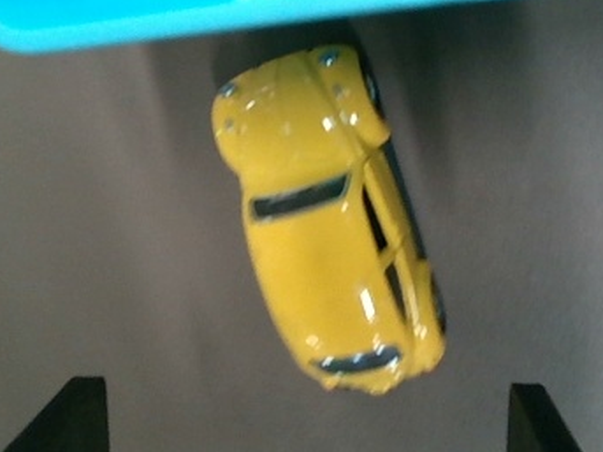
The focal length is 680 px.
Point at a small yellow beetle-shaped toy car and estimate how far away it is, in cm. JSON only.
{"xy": [326, 231], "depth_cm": 18.7}
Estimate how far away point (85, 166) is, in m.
0.23
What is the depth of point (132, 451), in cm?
25.8
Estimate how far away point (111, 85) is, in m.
0.23
